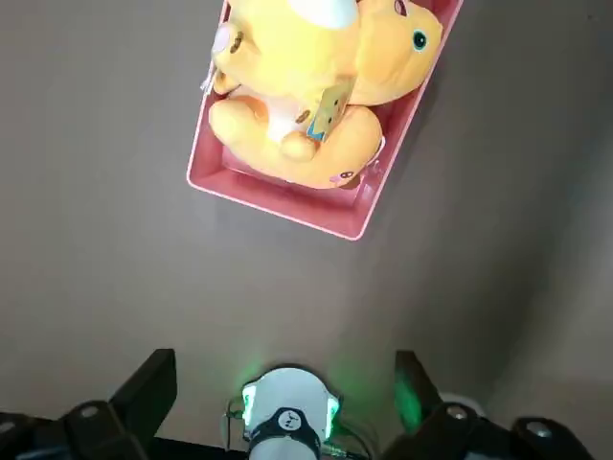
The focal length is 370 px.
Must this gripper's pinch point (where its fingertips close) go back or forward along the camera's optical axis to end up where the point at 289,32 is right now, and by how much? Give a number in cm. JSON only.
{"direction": "forward", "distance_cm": 19.4}

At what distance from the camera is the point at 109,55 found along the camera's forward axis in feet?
1.70

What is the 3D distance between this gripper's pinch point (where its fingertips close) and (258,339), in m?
0.55

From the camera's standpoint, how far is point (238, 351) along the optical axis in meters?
0.70

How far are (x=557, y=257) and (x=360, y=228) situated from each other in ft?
1.17

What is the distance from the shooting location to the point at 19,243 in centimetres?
63.5

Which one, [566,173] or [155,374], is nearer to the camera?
[155,374]

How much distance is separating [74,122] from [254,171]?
279mm

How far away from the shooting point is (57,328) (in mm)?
699

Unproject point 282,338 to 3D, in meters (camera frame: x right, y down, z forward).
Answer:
(-0.048, 0.190, 0.681)

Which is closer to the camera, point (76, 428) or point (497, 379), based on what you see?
point (76, 428)

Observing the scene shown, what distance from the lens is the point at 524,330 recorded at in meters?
0.65

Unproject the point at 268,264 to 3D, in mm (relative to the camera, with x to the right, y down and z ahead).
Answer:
(-66, 50, 626)

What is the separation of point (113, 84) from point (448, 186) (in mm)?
515

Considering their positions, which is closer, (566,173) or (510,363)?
(566,173)

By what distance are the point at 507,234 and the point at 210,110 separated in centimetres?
47.8

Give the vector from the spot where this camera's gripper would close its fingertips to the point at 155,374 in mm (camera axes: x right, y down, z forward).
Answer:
(-42, -5, -34)

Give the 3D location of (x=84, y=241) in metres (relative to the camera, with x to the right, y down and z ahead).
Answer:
(-0.380, 0.011, 0.628)

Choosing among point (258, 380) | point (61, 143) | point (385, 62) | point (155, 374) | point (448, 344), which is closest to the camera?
point (155, 374)

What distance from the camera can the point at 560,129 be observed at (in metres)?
0.52

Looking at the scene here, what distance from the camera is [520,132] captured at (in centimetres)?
52.9

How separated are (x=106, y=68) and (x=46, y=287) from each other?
407mm

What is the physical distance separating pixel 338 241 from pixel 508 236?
10.57 inches

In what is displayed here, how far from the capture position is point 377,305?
25.40 inches

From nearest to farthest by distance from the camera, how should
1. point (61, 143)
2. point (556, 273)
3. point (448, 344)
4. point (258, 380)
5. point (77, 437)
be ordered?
1. point (77, 437)
2. point (61, 143)
3. point (556, 273)
4. point (448, 344)
5. point (258, 380)

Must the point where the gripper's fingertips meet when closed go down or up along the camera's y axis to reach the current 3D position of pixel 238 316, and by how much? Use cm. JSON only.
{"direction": "down", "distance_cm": 9.6}

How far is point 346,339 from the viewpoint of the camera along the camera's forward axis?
0.68 m
